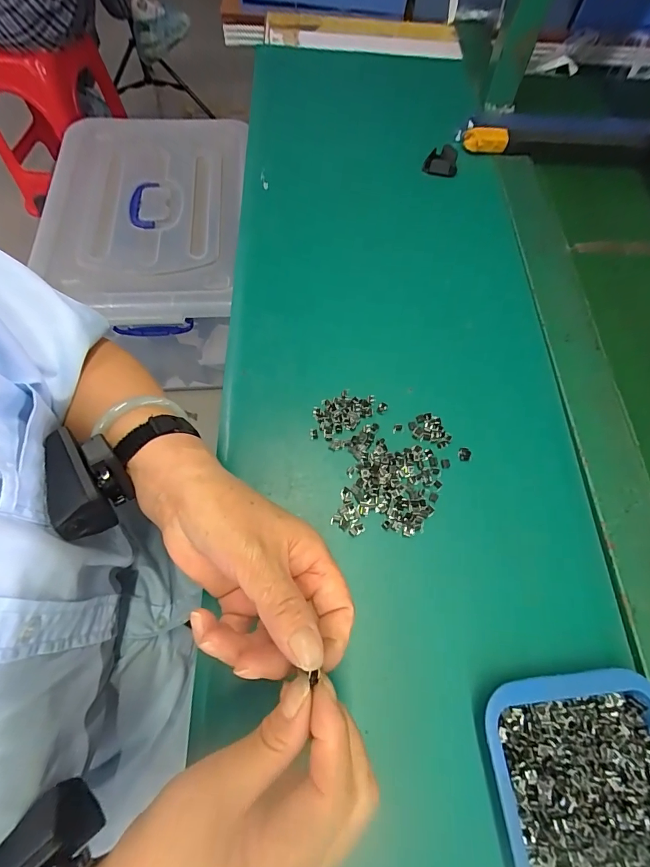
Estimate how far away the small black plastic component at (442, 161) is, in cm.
47.9
